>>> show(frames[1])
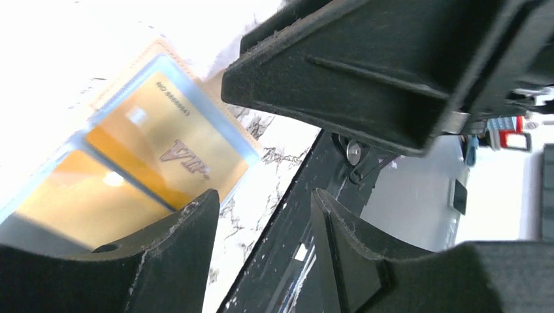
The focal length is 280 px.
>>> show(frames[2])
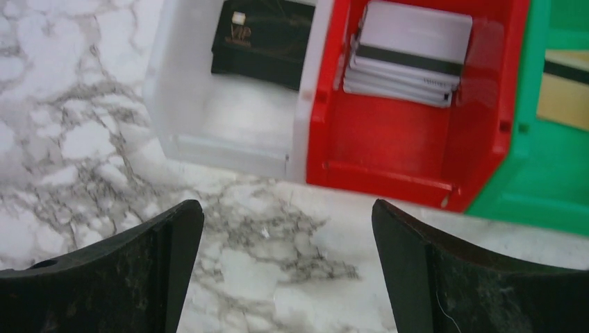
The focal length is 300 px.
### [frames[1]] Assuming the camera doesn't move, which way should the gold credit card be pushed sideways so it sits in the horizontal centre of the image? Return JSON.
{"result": "right"}

